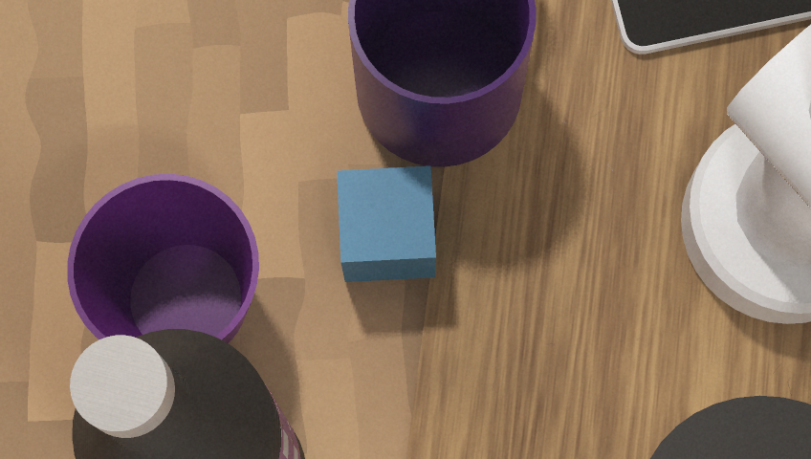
Question: please estimate depth for the cup at (164, 260)
Round it.
Answer: Somewhere near 82 cm.

Question: Quick one: the bottle at (174, 404) nearer the lens than the block at (386, 224)? Write 1 for yes and 0 for no.
Answer: 1

Question: How far is point (153, 280) from me, looking through this camera? Round it.
Answer: 82 cm, roughly.

Question: What's the distance to point (223, 229) from the camera position? Round it.
Answer: The depth is 78 cm.

Question: Guess how far point (105, 328) is from the lens. Round it.
Answer: 75 cm, roughly.

Question: Would point (317, 219) be more than 200 cm from the camera in this shot? Write 1 for yes and 0 for no.
Answer: 0

Question: Need depth of point (142, 224) from the camera. Round it.
Answer: The depth is 79 cm.

